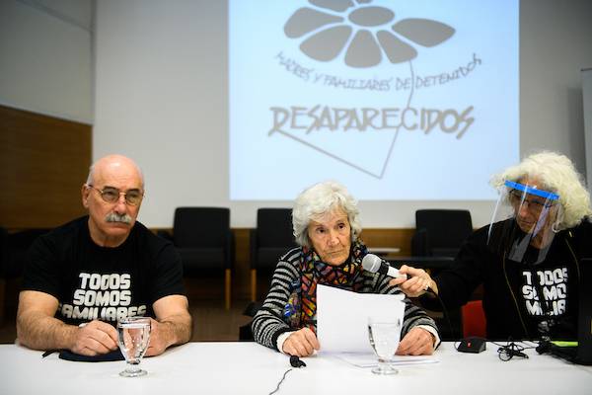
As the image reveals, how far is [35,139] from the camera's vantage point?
5.48 m

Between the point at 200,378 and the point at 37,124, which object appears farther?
the point at 37,124

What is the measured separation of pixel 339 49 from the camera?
607 centimetres

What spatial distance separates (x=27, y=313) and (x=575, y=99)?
6235mm

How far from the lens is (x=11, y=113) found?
5184 millimetres

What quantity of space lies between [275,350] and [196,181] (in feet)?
15.3

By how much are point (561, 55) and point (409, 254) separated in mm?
2881

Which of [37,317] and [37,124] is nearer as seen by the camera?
[37,317]

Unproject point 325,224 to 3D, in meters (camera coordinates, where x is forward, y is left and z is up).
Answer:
(1.99, -0.11, -0.10)

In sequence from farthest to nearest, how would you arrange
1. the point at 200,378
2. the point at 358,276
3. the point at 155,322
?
the point at 358,276
the point at 155,322
the point at 200,378

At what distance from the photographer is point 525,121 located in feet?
20.2

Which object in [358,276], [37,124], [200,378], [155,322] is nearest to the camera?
[200,378]

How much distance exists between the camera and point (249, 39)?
603cm

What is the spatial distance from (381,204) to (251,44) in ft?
7.49

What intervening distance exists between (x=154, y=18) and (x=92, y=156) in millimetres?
1718

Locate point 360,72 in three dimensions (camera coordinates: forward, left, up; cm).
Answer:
(602, -71, 138)

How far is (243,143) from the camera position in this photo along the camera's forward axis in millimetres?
6020

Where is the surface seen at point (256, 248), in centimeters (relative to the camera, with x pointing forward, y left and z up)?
(541, 40, -50)

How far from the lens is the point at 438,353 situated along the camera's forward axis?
1.66m

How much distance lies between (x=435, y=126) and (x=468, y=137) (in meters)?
0.37

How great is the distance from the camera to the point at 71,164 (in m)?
5.94

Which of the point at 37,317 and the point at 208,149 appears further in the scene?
the point at 208,149

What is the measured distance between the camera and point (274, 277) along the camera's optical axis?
2039 mm
